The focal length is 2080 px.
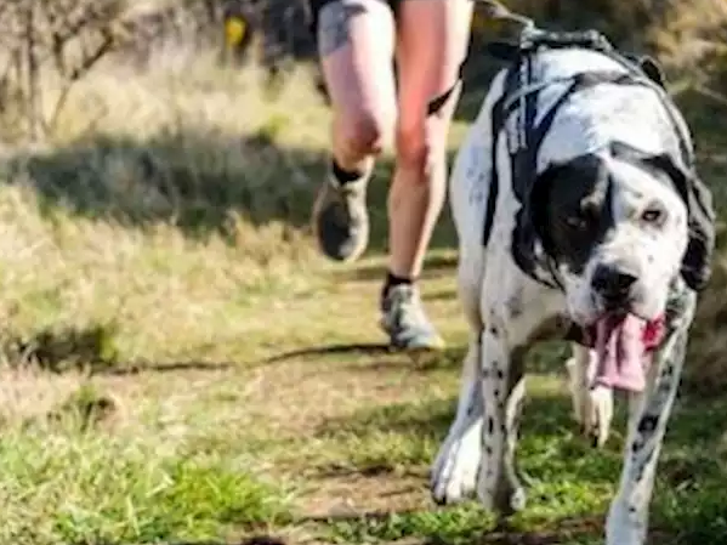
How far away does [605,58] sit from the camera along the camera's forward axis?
4382mm

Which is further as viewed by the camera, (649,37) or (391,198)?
(649,37)

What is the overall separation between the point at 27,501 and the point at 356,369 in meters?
1.89

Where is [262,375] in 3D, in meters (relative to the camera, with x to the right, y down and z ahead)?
(-0.30, 0.31, 6.25)

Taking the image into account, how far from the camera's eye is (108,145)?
30.7 ft

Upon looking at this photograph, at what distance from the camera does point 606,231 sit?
3.67 meters

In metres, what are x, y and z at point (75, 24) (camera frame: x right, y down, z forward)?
(-1.35, -1.17, 9.88)

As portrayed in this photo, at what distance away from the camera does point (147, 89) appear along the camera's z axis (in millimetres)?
11091

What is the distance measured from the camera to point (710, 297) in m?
6.41

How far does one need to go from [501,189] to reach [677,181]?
2.03ft

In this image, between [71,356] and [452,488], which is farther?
[71,356]

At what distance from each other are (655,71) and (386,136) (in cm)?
164

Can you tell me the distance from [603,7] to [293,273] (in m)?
7.13

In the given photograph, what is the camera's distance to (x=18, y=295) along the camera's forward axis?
6740mm

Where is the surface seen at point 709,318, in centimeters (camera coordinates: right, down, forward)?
(105, 14, 629)

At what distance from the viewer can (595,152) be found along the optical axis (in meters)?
3.76

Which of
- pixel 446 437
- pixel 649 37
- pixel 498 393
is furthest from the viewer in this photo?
pixel 649 37

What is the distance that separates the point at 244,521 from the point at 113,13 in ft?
18.9

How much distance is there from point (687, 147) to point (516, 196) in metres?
0.35

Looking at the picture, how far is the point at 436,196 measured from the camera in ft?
20.5

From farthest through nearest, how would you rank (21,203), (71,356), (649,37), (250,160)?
(649,37) > (250,160) > (21,203) > (71,356)

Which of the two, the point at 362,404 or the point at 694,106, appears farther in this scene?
the point at 694,106

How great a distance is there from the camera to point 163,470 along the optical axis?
4.80 metres
